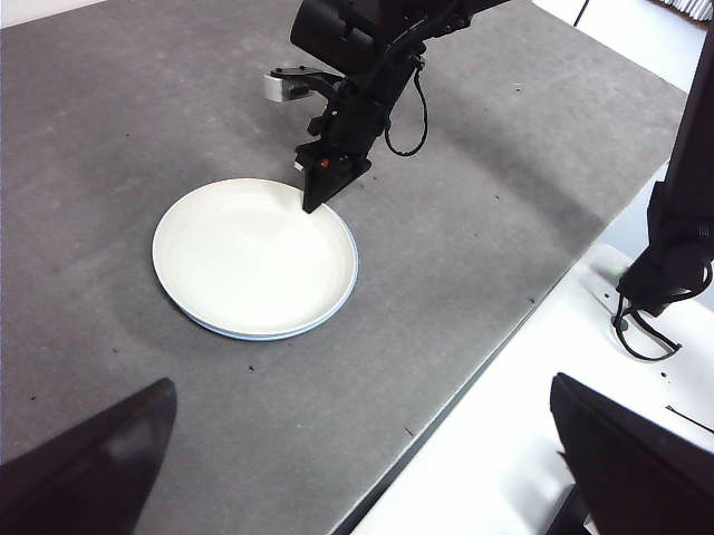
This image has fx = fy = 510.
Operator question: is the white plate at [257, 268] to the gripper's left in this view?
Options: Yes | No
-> Yes
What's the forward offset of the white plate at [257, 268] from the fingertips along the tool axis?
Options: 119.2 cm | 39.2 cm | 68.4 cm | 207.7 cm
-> 39.2 cm
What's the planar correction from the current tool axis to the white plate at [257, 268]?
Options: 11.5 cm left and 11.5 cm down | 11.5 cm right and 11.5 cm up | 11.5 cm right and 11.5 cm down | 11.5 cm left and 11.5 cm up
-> 11.5 cm left and 11.5 cm down
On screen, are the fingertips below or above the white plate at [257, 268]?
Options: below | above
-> below
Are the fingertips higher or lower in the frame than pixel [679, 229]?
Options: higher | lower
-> lower
